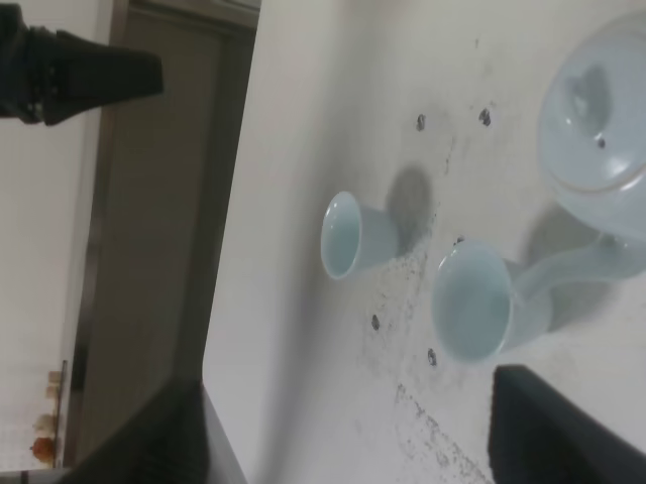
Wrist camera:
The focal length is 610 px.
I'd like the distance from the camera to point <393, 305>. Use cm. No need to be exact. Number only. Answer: 41
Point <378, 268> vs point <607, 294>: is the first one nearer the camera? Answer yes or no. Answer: no
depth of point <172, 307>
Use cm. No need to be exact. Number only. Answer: 125
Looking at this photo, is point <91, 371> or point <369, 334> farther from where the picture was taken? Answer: point <91, 371>
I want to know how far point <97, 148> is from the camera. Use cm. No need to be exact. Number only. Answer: 105
